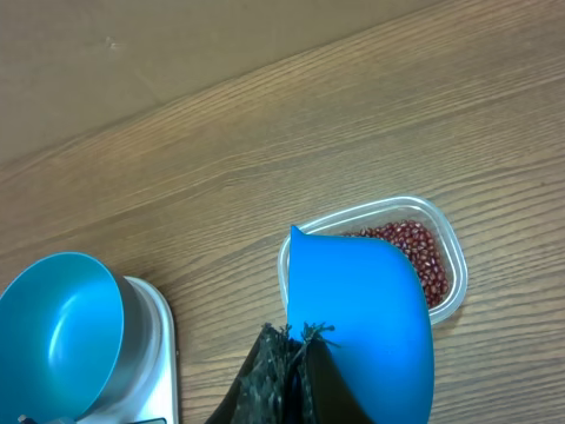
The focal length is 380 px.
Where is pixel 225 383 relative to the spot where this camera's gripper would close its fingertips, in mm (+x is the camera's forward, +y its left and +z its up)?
(314, 64, -148)

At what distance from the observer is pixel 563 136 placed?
0.39 metres

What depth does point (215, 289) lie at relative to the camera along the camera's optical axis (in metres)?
0.45

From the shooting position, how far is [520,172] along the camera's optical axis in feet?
1.27

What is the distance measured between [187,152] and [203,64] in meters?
0.12

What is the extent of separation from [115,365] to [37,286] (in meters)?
0.15

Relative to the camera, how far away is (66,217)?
562mm

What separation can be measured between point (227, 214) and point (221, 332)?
140 millimetres

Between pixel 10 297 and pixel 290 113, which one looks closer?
pixel 10 297

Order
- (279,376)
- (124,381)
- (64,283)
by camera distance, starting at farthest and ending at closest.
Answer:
(64,283)
(124,381)
(279,376)

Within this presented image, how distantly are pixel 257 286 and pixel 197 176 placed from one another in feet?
0.58

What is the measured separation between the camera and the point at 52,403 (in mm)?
399

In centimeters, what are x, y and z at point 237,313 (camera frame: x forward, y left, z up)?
(43.1, 5.0, -11.4)

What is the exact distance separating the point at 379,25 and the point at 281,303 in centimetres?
39.0

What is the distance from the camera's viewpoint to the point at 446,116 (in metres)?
0.44

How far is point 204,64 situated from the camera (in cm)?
53.4

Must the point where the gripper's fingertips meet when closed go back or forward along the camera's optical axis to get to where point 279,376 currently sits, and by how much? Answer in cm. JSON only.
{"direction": "back", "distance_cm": 2.7}

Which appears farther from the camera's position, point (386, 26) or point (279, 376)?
point (386, 26)

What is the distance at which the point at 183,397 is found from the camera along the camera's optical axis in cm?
41.7

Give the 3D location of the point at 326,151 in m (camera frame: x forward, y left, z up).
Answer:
(0.469, -0.055, 0.075)

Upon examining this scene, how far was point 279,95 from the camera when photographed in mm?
522

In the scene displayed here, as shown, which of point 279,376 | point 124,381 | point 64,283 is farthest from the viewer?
point 64,283

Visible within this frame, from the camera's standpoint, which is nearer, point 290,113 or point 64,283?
point 64,283

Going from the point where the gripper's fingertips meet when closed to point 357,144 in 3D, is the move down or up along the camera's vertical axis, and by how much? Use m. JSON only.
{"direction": "up", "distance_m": 0.116}

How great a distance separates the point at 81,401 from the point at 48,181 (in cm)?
34.7

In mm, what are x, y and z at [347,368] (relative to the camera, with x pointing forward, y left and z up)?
(85, -15, -35)

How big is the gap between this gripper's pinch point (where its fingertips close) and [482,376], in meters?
0.32
